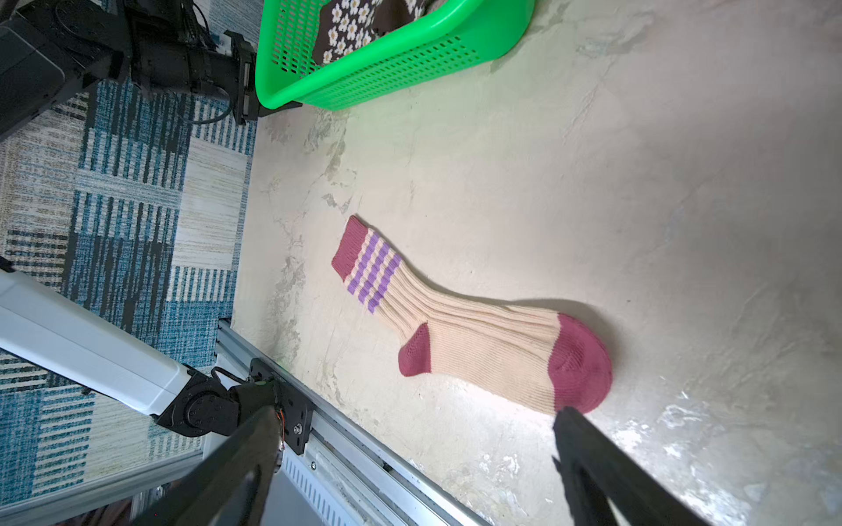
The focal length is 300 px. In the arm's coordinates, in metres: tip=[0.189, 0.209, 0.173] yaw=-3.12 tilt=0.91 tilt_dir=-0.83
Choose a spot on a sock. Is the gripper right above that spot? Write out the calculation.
Sock: pixel (527, 353)
Spot straight below the gripper: (557, 367)
Offset right in the image ~ -0.024 m
Offset up in the image ~ 0.007 m
Image right, in the arm's axes = (cos(yaw), sin(yaw)) = (cos(-3.12), sin(-3.12)) = (-1.000, -0.022)
Image up, in the arm's axes = (-sin(yaw), cos(yaw)) = (0.022, -1.000)
Move = offset right * image right + offset up * image up = -0.024 * (-1.000, -0.022) + 0.007 * (0.022, -1.000) = (0.024, -0.006) m
New position = tip + move = (0.189, 0.209) + (0.024, -0.006) = (0.213, 0.203) m
Distance to move = sqrt(0.024**2 + (-0.006)**2) = 0.025 m
Lined up (within 0.02 m)? 0.025 >= 0.02, so no
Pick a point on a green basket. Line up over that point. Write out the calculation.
Green basket: pixel (469, 31)
Spot straight below the gripper: (557, 367)
Offset right in the image ~ -0.031 m
Offset up in the image ~ 0.234 m
Image right, in the arm's axes = (cos(yaw), sin(yaw)) = (cos(-3.12), sin(-3.12)) = (-1.000, -0.022)
Image up, in the arm's axes = (-sin(yaw), cos(yaw)) = (0.022, -1.000)
Move = offset right * image right + offset up * image up = -0.031 * (-1.000, -0.022) + 0.234 * (0.022, -1.000) = (0.036, -0.233) m
New position = tip + move = (0.189, 0.209) + (0.036, -0.233) = (0.225, -0.024) m
Distance to move = sqrt(0.036**2 + (-0.233)**2) = 0.236 m
Lined up before the move (within 0.02 m)? 0.236 >= 0.02, so no
